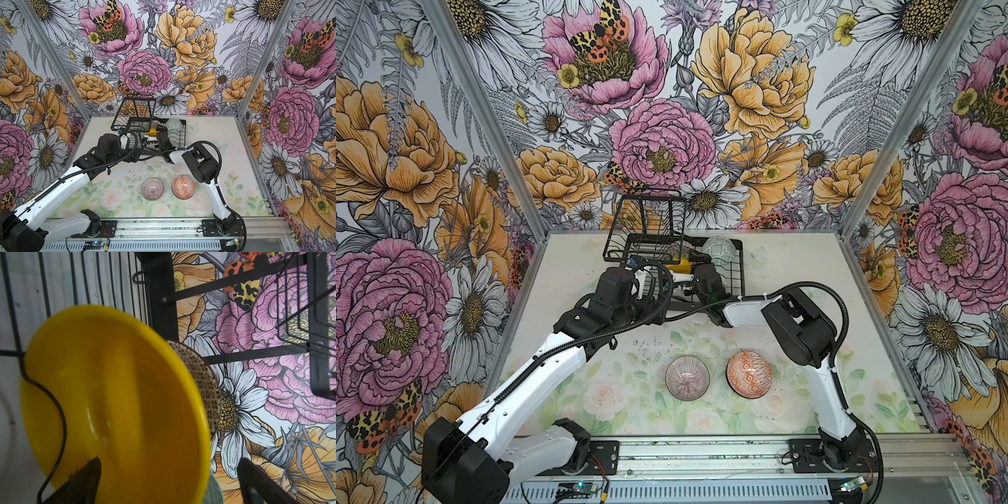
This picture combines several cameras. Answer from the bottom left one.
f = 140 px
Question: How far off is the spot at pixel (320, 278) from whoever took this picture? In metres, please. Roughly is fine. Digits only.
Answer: 0.16

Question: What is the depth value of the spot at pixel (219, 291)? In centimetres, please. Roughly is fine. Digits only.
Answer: 30

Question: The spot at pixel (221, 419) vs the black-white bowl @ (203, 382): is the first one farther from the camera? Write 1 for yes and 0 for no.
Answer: 1

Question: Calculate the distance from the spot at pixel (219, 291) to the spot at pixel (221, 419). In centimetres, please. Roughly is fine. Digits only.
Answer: 27

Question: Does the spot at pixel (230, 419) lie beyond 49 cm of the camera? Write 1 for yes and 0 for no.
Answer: 0

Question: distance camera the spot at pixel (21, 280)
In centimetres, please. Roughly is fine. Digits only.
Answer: 10

